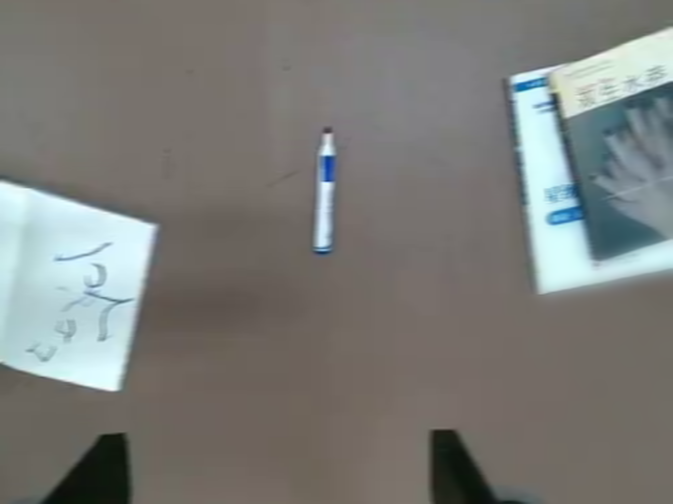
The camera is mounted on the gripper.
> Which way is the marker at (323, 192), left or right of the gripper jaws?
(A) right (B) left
A
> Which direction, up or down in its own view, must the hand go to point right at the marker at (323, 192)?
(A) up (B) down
A
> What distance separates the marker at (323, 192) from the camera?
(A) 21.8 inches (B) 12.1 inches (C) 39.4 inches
A
